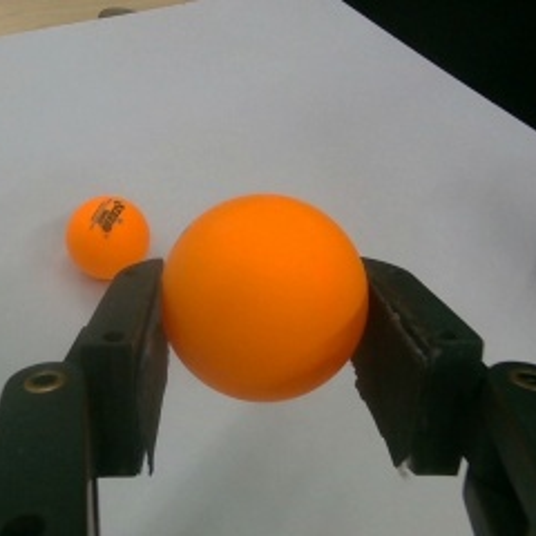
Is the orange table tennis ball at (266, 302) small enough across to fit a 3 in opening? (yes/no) Yes
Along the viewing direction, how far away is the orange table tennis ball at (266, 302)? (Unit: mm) 71 mm
